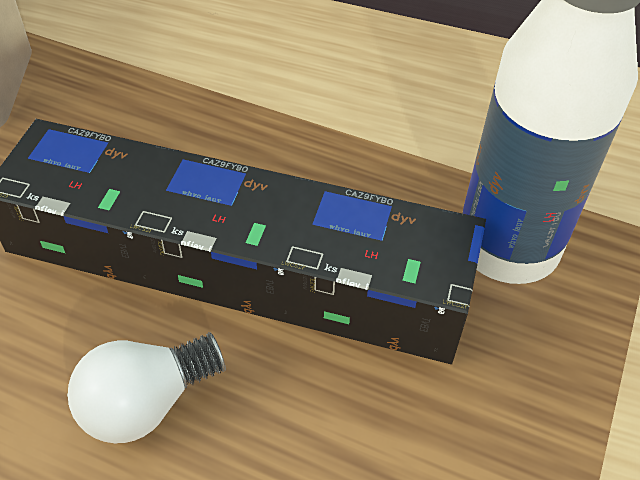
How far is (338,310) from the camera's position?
0.315m

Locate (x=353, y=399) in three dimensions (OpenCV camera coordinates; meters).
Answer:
(0.013, 0.064, 0.313)

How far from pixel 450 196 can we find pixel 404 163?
3.0 cm

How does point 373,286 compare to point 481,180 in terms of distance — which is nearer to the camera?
point 373,286

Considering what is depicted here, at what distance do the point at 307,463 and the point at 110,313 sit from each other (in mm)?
107

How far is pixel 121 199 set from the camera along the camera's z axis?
32.3 cm

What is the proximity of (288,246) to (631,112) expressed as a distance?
0.224 metres

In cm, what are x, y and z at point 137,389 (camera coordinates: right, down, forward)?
(-6.4, 5.3, 27.7)

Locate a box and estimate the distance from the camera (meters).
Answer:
(242, 237), 0.312 meters

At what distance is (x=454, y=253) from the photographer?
1.016 feet

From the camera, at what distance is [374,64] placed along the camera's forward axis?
44.3cm

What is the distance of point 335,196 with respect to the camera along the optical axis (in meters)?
0.327

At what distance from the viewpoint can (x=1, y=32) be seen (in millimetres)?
398

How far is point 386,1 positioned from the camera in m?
0.839

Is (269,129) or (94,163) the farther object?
(269,129)

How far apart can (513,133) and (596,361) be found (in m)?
0.106

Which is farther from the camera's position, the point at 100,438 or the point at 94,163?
the point at 94,163

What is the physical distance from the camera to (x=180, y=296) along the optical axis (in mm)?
342
